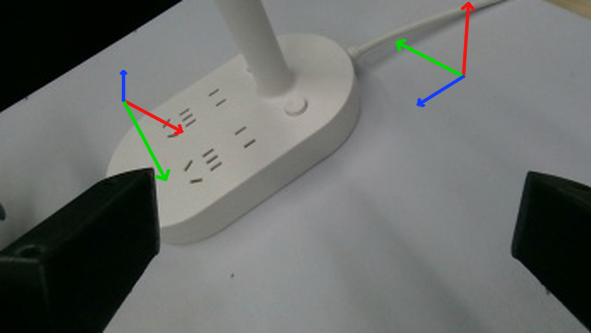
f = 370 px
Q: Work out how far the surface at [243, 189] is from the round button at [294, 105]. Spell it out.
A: six centimetres
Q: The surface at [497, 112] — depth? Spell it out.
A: twenty-three centimetres
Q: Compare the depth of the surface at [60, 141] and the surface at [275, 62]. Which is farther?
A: the surface at [60, 141]
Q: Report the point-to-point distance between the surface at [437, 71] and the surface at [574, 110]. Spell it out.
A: eight centimetres
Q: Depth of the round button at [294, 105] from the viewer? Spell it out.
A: twenty-three centimetres
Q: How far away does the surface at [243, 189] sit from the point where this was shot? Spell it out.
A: twenty-two centimetres
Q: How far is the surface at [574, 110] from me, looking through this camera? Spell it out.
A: twenty-one centimetres
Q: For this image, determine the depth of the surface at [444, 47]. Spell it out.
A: twenty-six centimetres
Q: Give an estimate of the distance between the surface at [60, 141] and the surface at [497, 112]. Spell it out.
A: thirty-five centimetres
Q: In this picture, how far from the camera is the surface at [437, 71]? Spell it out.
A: twenty-six centimetres
